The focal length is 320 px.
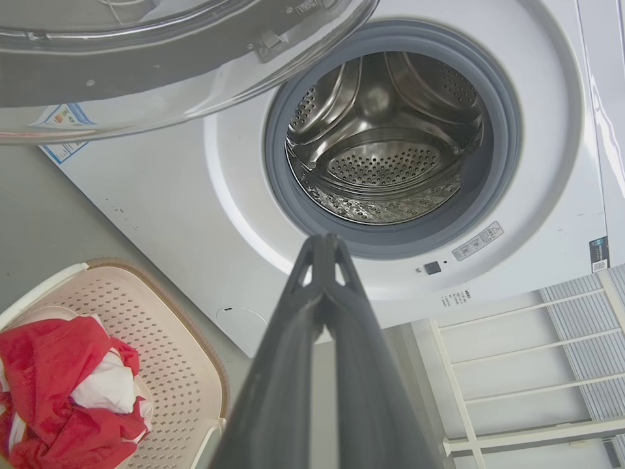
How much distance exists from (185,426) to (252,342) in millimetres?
242

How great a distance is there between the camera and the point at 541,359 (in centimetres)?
180.8

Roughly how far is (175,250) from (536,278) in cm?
61.3

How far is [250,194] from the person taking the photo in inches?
19.90

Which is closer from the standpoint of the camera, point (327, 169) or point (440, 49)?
point (440, 49)

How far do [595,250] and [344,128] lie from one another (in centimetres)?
57.8

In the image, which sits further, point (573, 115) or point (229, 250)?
point (229, 250)

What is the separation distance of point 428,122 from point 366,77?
0.179 meters

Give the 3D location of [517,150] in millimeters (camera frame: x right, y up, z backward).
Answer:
(271, 110, -402)

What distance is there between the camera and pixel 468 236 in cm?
48.9

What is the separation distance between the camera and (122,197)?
0.535 metres

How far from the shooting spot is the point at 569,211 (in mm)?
417

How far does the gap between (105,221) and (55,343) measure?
9.95 inches

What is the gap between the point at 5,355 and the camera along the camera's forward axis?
381mm

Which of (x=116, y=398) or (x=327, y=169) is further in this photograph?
(x=327, y=169)

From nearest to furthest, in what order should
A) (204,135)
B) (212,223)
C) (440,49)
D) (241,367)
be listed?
(440,49) → (204,135) → (212,223) → (241,367)

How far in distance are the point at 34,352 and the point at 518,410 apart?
2.465 meters

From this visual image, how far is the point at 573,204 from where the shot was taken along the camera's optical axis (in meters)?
0.411

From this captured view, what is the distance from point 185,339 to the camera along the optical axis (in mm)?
497

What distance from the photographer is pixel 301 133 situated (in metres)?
0.825

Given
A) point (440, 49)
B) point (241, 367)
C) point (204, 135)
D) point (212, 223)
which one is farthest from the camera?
point (241, 367)

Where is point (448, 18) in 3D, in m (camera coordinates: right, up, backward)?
(0.151, 0.240, -0.335)

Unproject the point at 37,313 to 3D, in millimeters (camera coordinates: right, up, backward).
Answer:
(-357, -103, -423)
